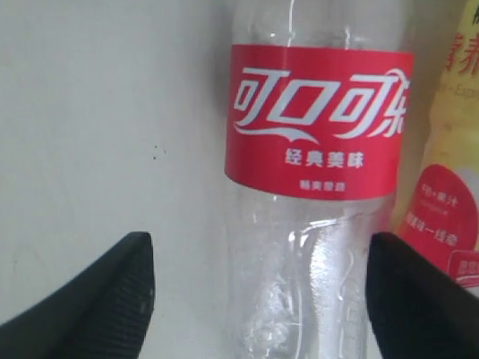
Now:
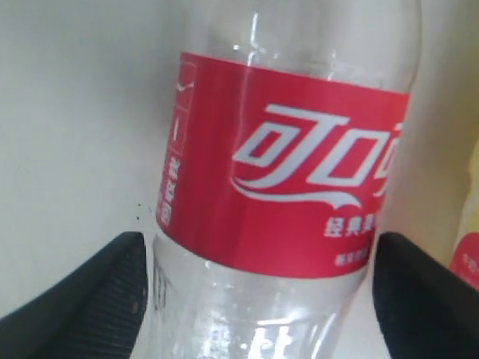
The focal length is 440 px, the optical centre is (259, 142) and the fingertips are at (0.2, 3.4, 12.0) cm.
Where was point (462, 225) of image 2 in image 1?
[423, 161]
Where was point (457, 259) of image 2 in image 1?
[418, 188]
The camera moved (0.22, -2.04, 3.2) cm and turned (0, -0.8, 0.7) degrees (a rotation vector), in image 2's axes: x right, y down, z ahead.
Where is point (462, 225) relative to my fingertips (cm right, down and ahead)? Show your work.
Match in image 1: (423, 161)
Lens distortion: small
Corrected for the turn = (423, 161) rotated by (0, 0.8, -0.7) degrees = (430, 159)
Shift in y = 159 − 225 = -66 px
Pixels from centre = 159 − 142 = 17 px
Depth = (focal length × move down − pixels from centre × move ahead) / shift = (440 × (-2.04) − 17 × 3.2) / (-66) = (-897.6 − 54.4) / (-66) = -952 / (-66) = 14.4 cm
Right of the camera = (x − centre x) × depth / focal length = (462 − 259) × 14.4 / 440 = 6.6 cm
Down from the camera = (y − centre y) × depth / focal length = (225 − 142) × 14.4 / 440 = 2.7 cm
From the fingertips = (right, down, depth) − fingertips = (6.6, 2.7, 14.4) − (0.2, 3.4, 12.0) = (6.4, -0.7, 2.4) cm
Between the fingers? no
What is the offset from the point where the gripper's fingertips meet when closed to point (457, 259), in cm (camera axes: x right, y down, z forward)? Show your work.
Match in image 1: (418, 188)
Lens distortion: small
Corrected for the turn = (418, 188) rotated by (0, 0.8, -0.7) degrees = (426, 186)
Shift in y = 186 − 259 = -73 px
Pixels from centre = 186 − 142 = 44 px
Depth = (focal length × move down − pixels from centre × move ahead) / shift = (440 × (-2.04) − 44 × 3.2) / (-73) = (-897.6 − 140.8) / (-73) = -1038.4 / (-73) = 14.2 cm
Right of the camera = (x − centre x) × depth / focal length = (457 − 259) × 14.2 / 440 = 6.4 cm
Down from the camera = (y − centre y) × depth / focal length = (259 − 142) × 14.2 / 440 = 3.8 cm
From the fingertips = (right, down, depth) − fingertips = (6.4, 3.8, 14.2) − (0.2, 3.4, 12.0) = (6.2, 0.4, 2.2) cm
Between the fingers? no
